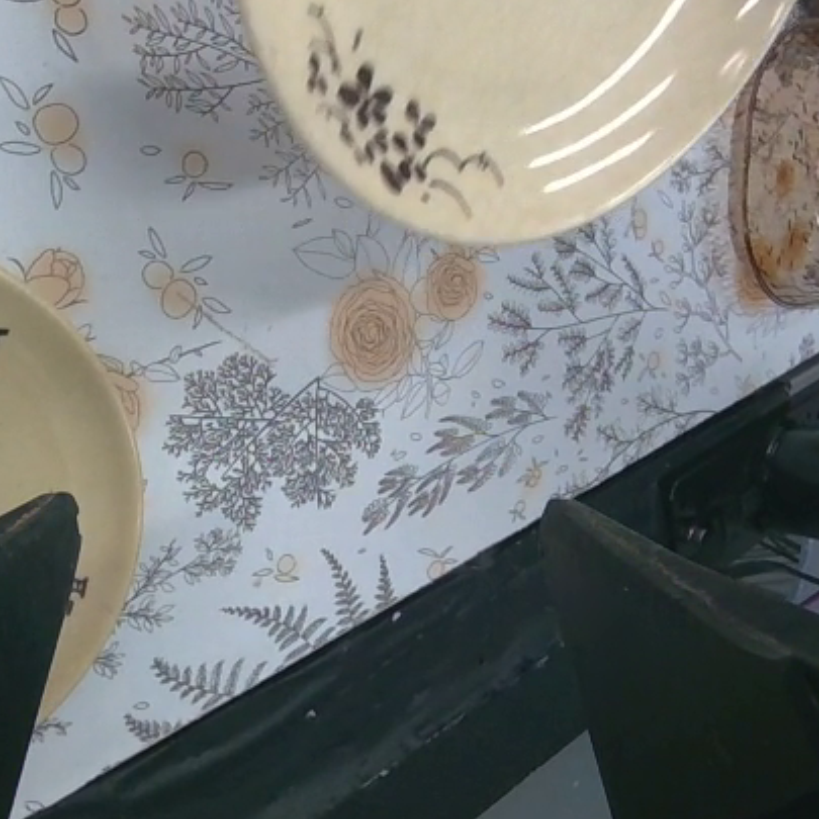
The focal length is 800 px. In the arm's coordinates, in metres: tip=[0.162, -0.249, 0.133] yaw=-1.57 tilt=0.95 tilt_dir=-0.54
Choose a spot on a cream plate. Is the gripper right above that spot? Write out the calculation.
Cream plate: at (496, 85)
Spot straight below the gripper: (115, 454)
Offset right in the image ≈ 0.064 m
Offset up in the image ≈ 0.094 m
Image right, in the arm's axes = (cos(yaw), sin(yaw)) = (cos(-1.57), sin(-1.57)) = (0.001, -1.000)
Image up, in the arm's axes = (-sin(yaw), cos(yaw)) = (1.000, 0.001)
Move = offset right × image right + offset up × image up = 0.064 × (0.001, -1.000) + 0.094 × (1.000, 0.001) = (0.094, -0.064) m
Target = tip + move = (0.162, -0.249) + (0.094, -0.064) = (0.256, -0.313) m
Distance to move = √(0.094² + (-0.064)²) = 0.114 m
Lined up (within 0.02 m)? 0.114 ≥ 0.02, so no
